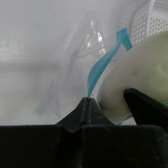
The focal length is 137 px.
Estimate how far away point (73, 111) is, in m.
0.103
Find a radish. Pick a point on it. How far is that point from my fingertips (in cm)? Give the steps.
Where the fingertips would meet: at (88, 100), depth ≈ 14.9 cm
Radish: at (149, 70), depth ≈ 9.6 cm
Forward = object depth - fingertip depth = 9.6 - 14.9 = -5.3 cm
Right of the fingertips ≈ 4.4 cm
Down from the fingertips ≈ -2.7 cm
Total distance = √(forward² + right² + down²) = √((-5.3)² + 4.4² + (-2.7)²) = 7.4 cm
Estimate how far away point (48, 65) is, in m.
0.287
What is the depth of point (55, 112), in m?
0.310
